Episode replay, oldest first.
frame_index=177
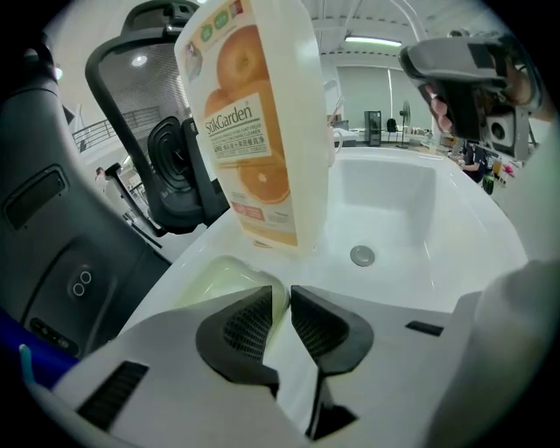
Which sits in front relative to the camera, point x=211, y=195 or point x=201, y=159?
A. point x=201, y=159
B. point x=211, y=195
A. point x=201, y=159
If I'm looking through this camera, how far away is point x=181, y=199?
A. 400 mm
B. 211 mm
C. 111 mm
A. 400 mm
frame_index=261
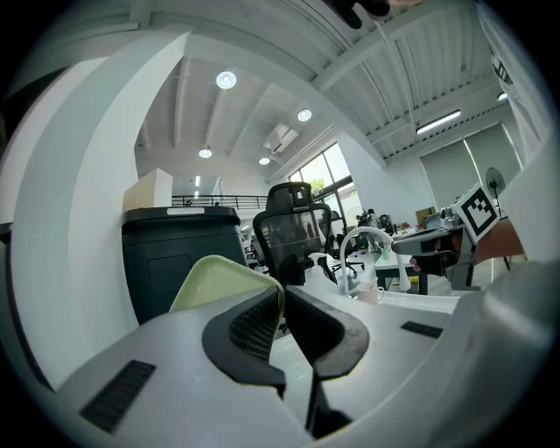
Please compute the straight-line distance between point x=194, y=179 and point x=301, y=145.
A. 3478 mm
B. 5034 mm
B. 5034 mm
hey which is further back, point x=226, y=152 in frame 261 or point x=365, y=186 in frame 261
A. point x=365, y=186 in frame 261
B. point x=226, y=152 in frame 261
B. point x=226, y=152 in frame 261
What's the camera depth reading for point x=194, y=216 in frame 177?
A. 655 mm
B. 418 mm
B. 418 mm
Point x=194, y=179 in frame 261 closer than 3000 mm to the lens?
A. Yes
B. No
B. No
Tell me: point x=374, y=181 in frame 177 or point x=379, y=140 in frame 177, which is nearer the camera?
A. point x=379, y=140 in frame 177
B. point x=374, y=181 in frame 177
B. point x=374, y=181 in frame 177
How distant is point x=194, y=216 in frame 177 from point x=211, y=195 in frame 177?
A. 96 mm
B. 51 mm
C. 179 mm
A. 96 mm
